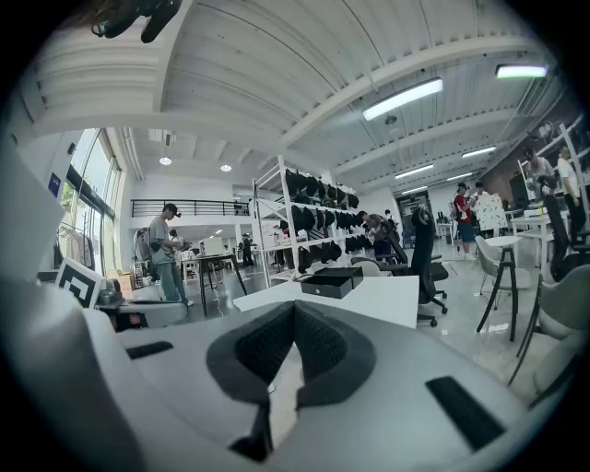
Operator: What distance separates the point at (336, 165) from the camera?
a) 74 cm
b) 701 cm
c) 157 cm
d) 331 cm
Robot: d) 331 cm
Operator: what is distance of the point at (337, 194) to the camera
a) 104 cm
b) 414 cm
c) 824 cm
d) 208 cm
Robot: d) 208 cm
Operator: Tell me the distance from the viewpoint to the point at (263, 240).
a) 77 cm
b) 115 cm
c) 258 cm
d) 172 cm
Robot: d) 172 cm
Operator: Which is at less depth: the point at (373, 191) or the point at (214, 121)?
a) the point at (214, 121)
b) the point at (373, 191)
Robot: a) the point at (214, 121)
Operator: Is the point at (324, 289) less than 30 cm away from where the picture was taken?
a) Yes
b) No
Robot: b) No
